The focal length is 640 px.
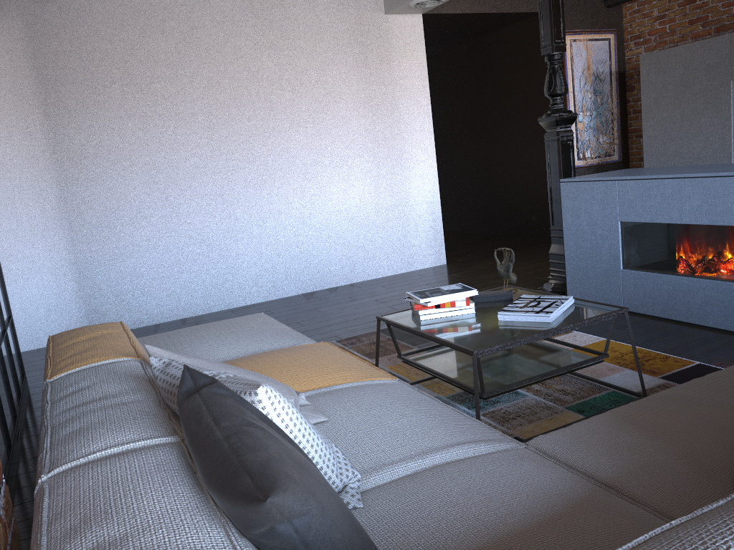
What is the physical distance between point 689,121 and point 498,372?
445cm

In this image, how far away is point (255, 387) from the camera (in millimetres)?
1169

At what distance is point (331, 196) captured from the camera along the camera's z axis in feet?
19.1

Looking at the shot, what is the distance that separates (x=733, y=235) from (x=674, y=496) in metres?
2.42

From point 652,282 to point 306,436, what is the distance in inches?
120

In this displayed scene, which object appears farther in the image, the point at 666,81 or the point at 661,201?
the point at 666,81

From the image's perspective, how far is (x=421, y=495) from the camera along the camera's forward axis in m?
1.32

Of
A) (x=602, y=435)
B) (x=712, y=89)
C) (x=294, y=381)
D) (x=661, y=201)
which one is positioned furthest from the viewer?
(x=712, y=89)

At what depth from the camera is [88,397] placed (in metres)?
1.50

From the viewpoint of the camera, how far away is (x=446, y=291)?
281cm

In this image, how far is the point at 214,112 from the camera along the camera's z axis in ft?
17.3

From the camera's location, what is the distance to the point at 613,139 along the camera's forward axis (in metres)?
7.18

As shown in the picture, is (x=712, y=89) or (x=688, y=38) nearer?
(x=712, y=89)

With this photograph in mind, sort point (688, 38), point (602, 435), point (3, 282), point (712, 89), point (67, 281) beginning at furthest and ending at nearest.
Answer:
1. point (688, 38)
2. point (712, 89)
3. point (67, 281)
4. point (3, 282)
5. point (602, 435)

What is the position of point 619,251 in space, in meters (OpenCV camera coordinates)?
(1.55, -0.17, 3.90)

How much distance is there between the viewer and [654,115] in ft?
20.2

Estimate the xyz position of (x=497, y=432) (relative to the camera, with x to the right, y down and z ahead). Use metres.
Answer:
(0.35, 0.41, 1.69)

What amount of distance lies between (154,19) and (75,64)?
707mm

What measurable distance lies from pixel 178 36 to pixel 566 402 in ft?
13.7

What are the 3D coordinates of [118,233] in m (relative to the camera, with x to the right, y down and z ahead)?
(-1.98, -0.37, 5.06)

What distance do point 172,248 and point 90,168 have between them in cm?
87

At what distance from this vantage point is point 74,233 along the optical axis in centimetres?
493

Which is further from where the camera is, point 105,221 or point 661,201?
point 105,221
